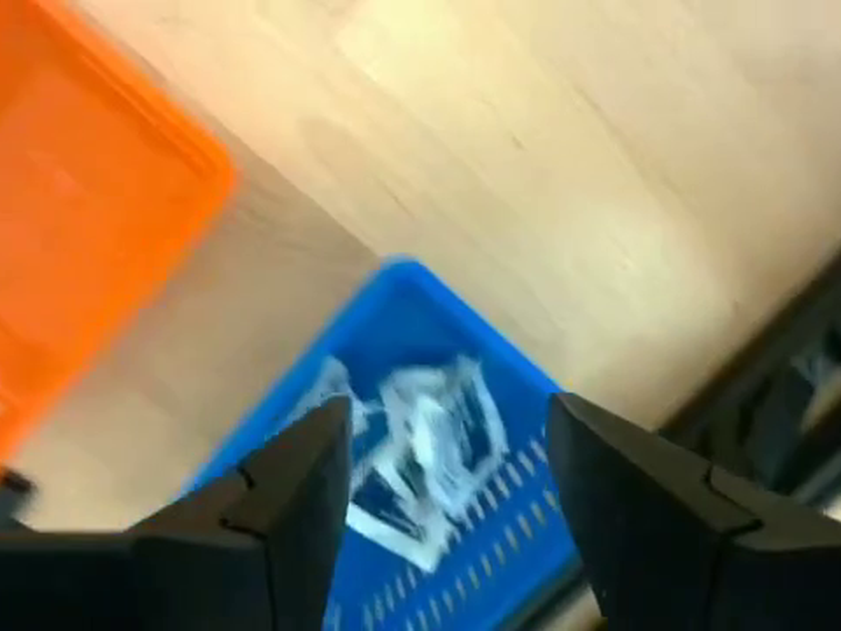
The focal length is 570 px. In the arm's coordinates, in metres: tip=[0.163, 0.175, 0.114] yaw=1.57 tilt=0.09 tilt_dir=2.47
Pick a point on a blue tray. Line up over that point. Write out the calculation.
Blue tray: pixel (403, 325)
Going straight down, the gripper lands at: (402, 279)
Offset right in the image: about 0.001 m
Offset up in the image: about -0.018 m
Image right, in the arm's axes = (cos(yaw), sin(yaw)) = (cos(1.57), sin(1.57)) = (0.001, 1.000)
Image up, in the arm's axes = (-sin(yaw), cos(yaw)) = (-1.000, 0.001)
Move = offset right * image right + offset up * image up = 0.001 * (0.001, 1.000) + (-0.018) * (-1.000, 0.001) = (0.018, 0.001) m
Target = tip + move = (0.163, 0.175) + (0.018, 0.001) = (0.181, 0.176) m
Length of the move = sqrt(0.018^2 + 0.001^2) = 0.018 m
Lined up before moving (within 0.02 m)? 0.018 < 0.02, so yes
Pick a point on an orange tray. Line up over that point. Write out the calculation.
Orange tray: pixel (30, 183)
Going straight down, the gripper lands at: (402, 279)
Offset right in the image: about -0.135 m
Offset up in the image: about 0.038 m
Image right, in the arm's axes = (cos(yaw), sin(yaw)) = (cos(1.57), sin(1.57)) = (0.001, 1.000)
Image up, in the arm's axes = (-sin(yaw), cos(yaw)) = (-1.000, 0.001)
Move = offset right * image right + offset up * image up = -0.135 * (0.001, 1.000) + 0.038 * (-1.000, 0.001) = (-0.038, -0.135) m
Target = tip + move = (0.163, 0.175) + (-0.038, -0.135) = (0.125, 0.040) m
Length of the move = sqrt((-0.038)^2 + (-0.135)^2) = 0.140 m
Lined up before moving (within 0.02 m)? 0.140 >= 0.02, so no
